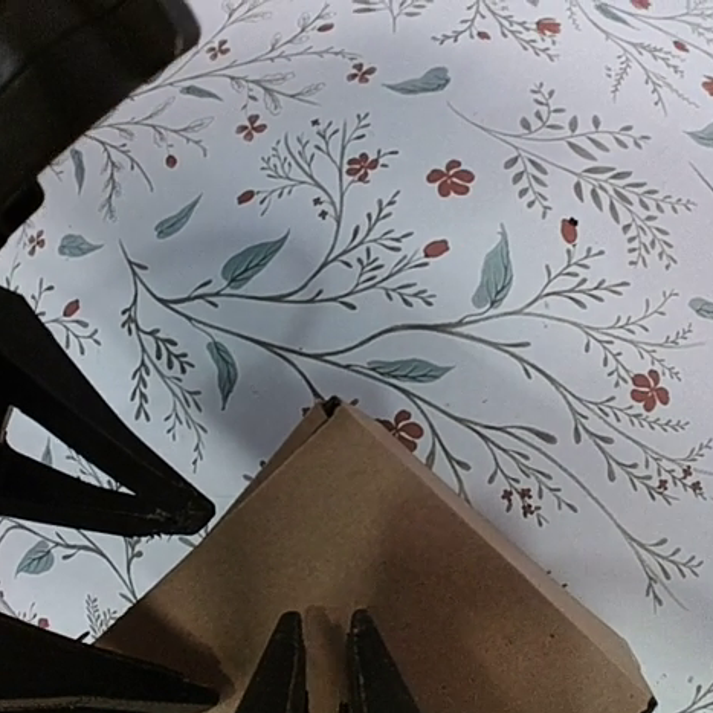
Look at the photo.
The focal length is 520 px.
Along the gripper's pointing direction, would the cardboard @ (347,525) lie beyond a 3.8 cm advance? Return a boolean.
false
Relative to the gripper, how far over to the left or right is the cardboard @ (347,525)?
right by 0.6 cm
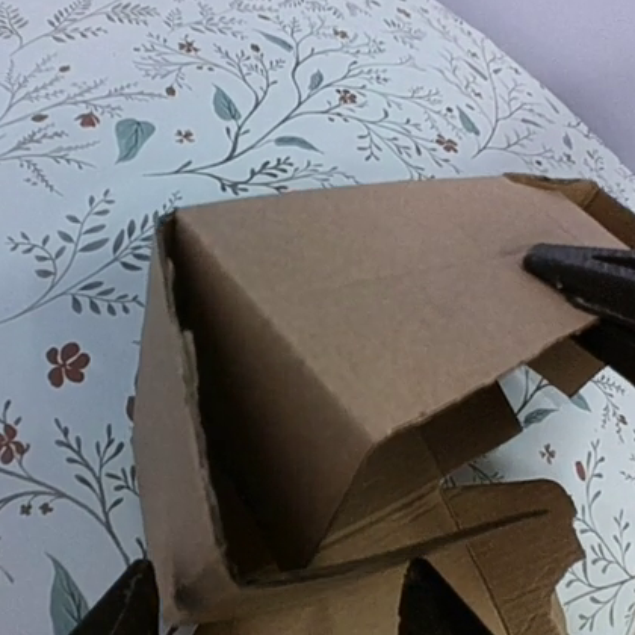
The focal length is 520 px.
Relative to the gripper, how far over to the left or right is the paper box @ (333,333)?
right by 0.7 cm
